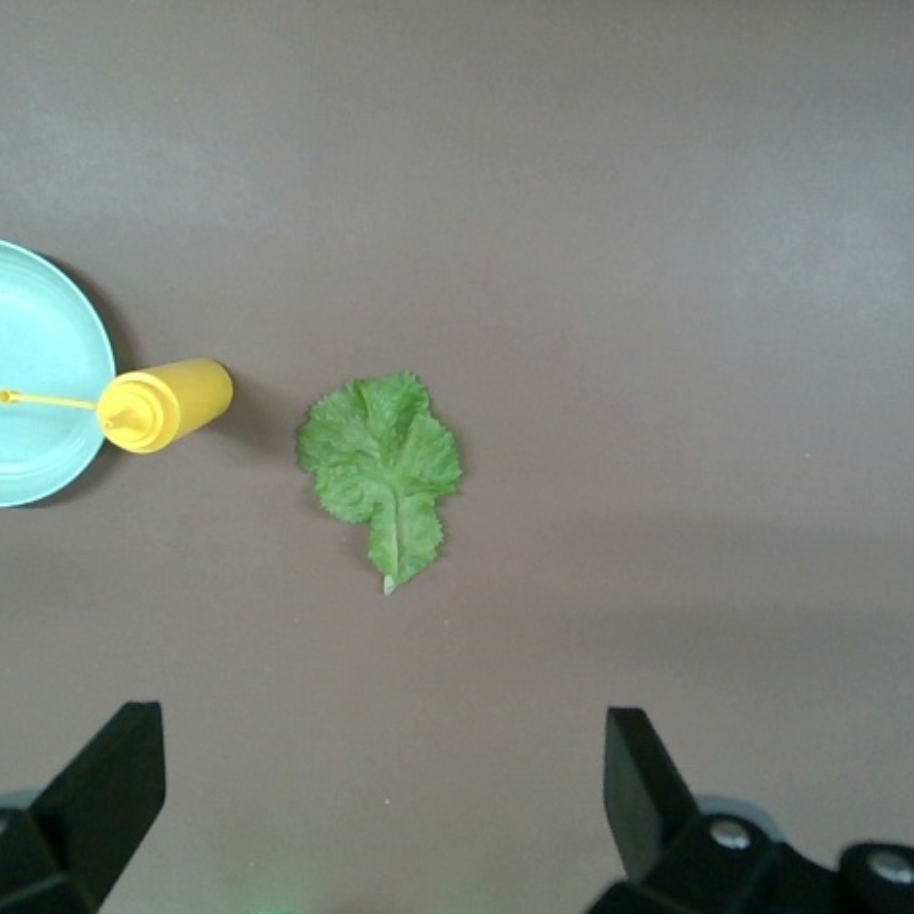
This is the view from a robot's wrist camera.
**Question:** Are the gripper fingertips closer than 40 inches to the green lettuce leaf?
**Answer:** yes

